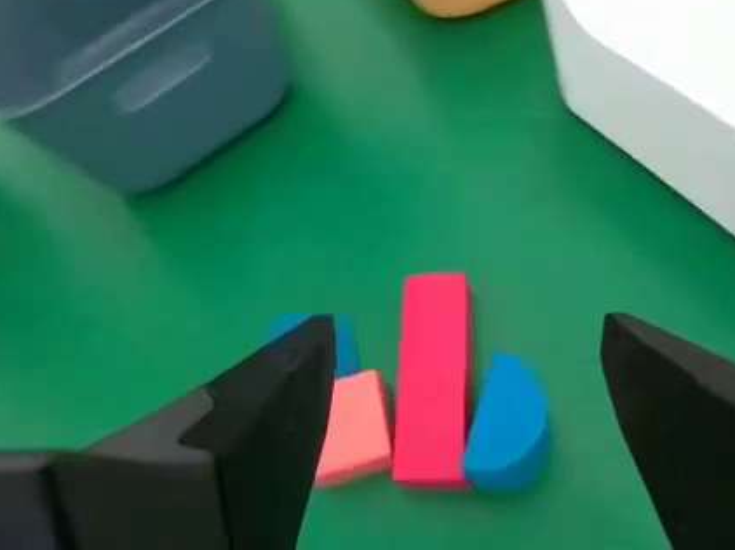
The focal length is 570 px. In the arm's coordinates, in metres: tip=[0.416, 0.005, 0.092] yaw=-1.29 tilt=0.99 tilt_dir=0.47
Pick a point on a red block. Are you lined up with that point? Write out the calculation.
Red block: at (434, 357)
Where the gripper would land if lowered vertically: (514, 429)
Error right in the image ≈ -0.027 m
Error up in the image ≈ 0.031 m
Image right, in the arm's axes = (cos(yaw), sin(yaw)) = (cos(-1.29), sin(-1.29)) = (0.277, -0.961)
Image up, in the arm's axes = (-sin(yaw), cos(yaw)) = (0.961, 0.277)
Move = error right × image right + error up × image up = -0.027 × (0.277, -0.961) + 0.031 × (0.961, 0.277) = (0.022, 0.035) m
Goal = tip + move = (0.416, 0.005) + (0.022, 0.035) = (0.438, 0.040) m
Distance to move = √(0.022² + 0.035²) = 0.041 m
Lined up (within 0.02 m)? 0.041 ≥ 0.02, so no
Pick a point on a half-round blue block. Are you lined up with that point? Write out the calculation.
Half-round blue block: at (507, 442)
Where the gripper would land if lowered vertically: (514, 429)
Error right in the image ≈ -0.002 m
Error up in the image ≈ -0.004 m
Image right, in the arm's axes = (cos(yaw), sin(yaw)) = (cos(-1.29), sin(-1.29)) = (0.277, -0.961)
Image up, in the arm's axes = (-sin(yaw), cos(yaw)) = (0.961, 0.277)
Move = error right × image right + error up × image up = -0.002 × (0.277, -0.961) + (-0.004) × (0.961, 0.277) = (-0.004, 0.001) m
Goal = tip + move = (0.416, 0.005) + (-0.004, 0.001) = (0.412, 0.006) m
Distance to move = √((-0.004)² + 0.001²) = 0.004 m
Lined up (within 0.02 m)? 0.004 < 0.02, so yes
